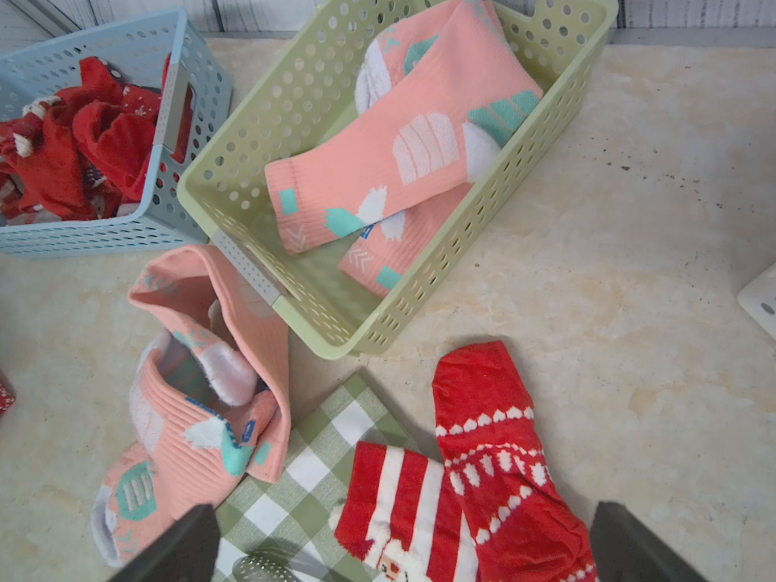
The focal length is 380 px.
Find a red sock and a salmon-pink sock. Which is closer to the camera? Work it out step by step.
Red sock: pixel (534, 552), depth ≈ 23.8 cm
Salmon-pink sock: pixel (409, 151), depth ≈ 29.9 cm
Depths: 23.8 < 29.9
Closer: red sock
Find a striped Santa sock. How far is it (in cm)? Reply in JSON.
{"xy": [398, 524], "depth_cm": 26.2}
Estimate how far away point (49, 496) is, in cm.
37.4
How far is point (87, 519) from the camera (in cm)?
35.7
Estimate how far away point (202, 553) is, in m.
0.085
